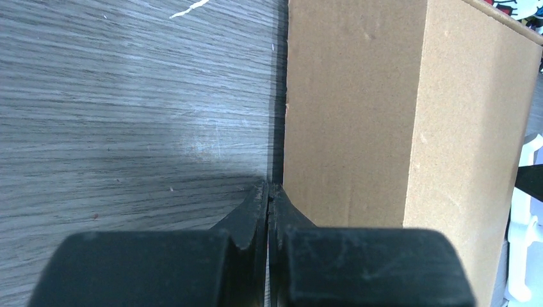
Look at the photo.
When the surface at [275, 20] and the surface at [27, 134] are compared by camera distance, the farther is the surface at [275, 20].
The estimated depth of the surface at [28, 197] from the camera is 4 in.
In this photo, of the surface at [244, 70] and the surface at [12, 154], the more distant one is the surface at [244, 70].
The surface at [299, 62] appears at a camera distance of 6 in.
